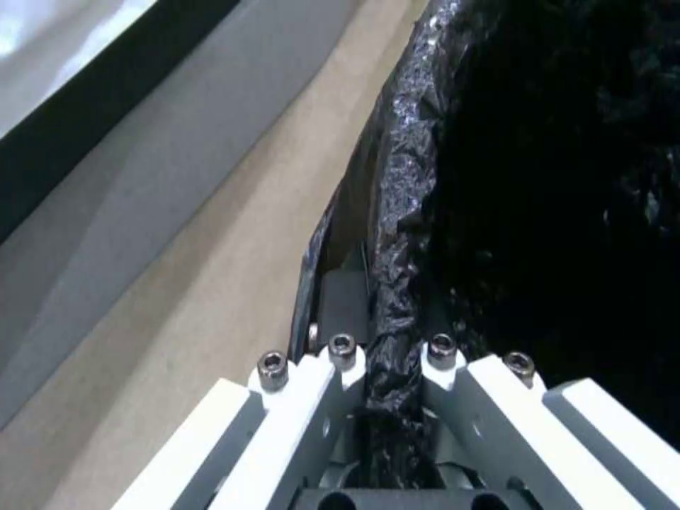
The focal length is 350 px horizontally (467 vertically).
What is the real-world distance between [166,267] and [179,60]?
24.1 centimetres

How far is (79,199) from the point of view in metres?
0.45

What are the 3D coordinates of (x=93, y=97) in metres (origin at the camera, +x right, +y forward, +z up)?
(-0.274, 0.378, 0.133)

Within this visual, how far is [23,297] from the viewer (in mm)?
429

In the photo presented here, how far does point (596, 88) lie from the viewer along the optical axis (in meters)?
0.18

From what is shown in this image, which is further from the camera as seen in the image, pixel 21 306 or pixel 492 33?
pixel 21 306

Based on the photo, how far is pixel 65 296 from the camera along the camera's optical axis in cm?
47.1

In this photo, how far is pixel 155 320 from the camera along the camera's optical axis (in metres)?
0.52

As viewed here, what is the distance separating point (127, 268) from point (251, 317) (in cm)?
21.6

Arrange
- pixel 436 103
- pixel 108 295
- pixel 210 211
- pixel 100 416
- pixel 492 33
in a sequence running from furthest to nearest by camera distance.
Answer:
pixel 210 211
pixel 108 295
pixel 100 416
pixel 492 33
pixel 436 103

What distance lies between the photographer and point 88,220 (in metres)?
0.47

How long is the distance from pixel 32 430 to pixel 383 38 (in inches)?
33.43

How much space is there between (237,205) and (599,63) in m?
0.54

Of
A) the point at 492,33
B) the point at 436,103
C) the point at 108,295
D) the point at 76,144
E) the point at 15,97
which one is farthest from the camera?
the point at 108,295

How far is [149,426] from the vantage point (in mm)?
438

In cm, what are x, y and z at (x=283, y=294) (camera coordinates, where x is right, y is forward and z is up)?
(-8.6, 50.8, -3.9)

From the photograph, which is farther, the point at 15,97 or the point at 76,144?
the point at 76,144

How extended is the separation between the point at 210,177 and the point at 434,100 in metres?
0.57

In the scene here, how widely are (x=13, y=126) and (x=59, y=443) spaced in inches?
12.06

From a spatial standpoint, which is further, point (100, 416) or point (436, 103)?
point (100, 416)

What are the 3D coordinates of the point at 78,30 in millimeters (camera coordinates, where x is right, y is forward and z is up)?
(-250, 325, 163)

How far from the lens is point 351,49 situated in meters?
0.82

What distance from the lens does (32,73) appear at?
30.4 cm
